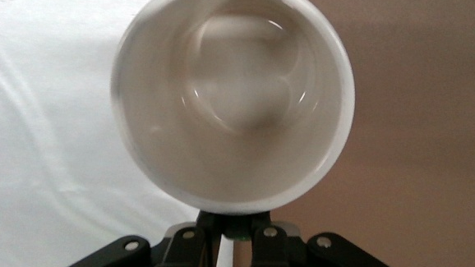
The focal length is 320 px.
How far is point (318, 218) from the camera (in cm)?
30.6
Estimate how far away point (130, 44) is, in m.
0.127
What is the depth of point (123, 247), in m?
0.107
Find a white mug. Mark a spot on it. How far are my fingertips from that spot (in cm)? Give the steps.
Where the fingertips would meet: at (237, 206), depth ≈ 16.4 cm
White mug: at (233, 89), depth ≈ 20.2 cm
Forward = object depth − fingertip depth = 20.2 − 16.4 = 3.8 cm
Right of the fingertips ≈ -0.5 cm
Down from the fingertips ≈ -6.0 cm
Total distance = √(forward² + right² + down²) = √(3.8² + (-0.5)² + (-6.0)²) = 7.1 cm
